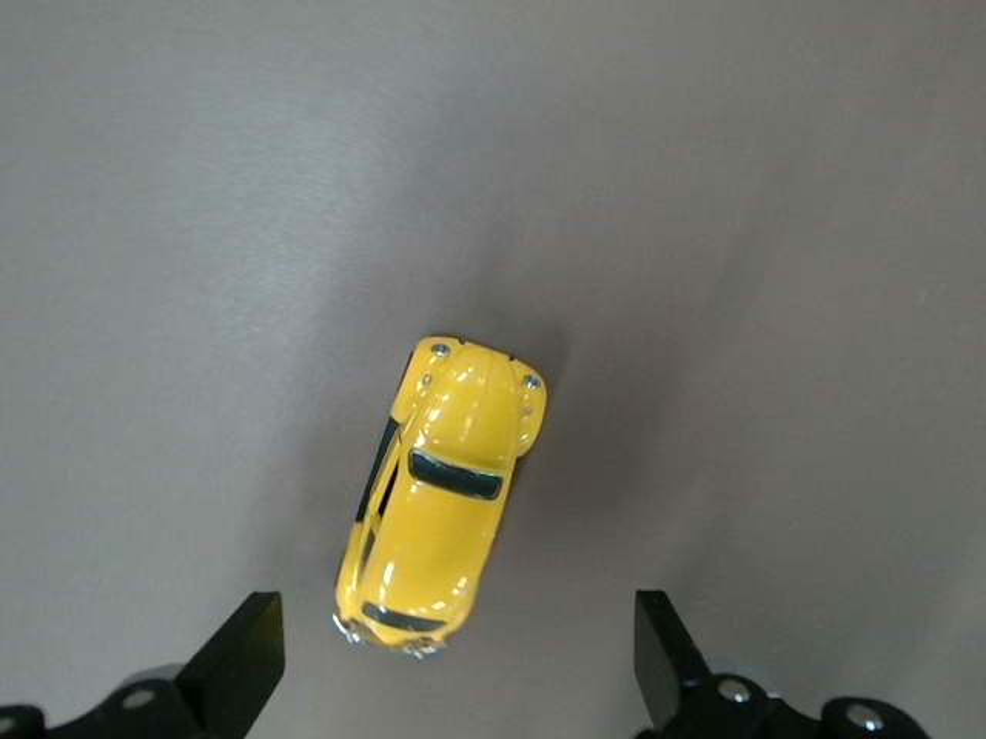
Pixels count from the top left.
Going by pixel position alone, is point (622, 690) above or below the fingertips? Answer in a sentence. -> In the frame, point (622, 690) is below the fingertips.
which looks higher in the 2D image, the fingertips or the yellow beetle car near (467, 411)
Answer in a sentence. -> The yellow beetle car near (467, 411) is higher in the 2D image.
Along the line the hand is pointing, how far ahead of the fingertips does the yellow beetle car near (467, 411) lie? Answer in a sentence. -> Only counting the approach direction, the yellow beetle car near (467, 411) is forward of the fingertip plane by 2.2 cm.
